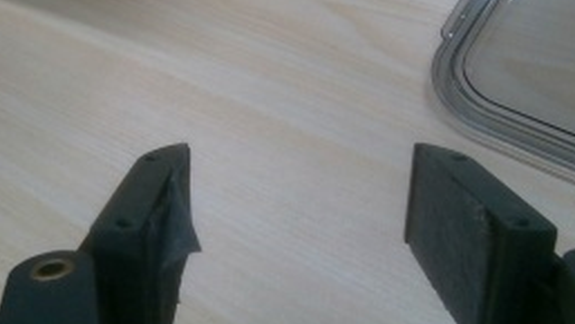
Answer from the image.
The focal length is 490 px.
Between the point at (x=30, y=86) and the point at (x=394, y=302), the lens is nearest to the point at (x=394, y=302).
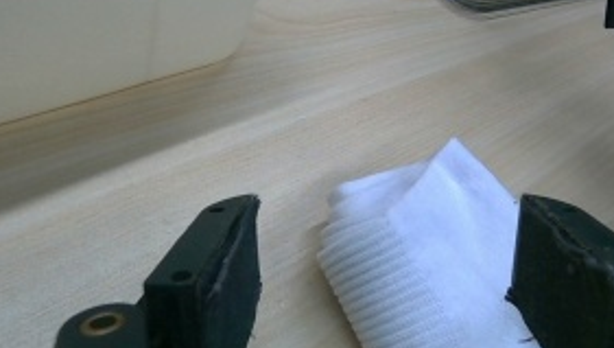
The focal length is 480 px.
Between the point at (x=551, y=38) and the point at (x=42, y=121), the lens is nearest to the point at (x=42, y=121).
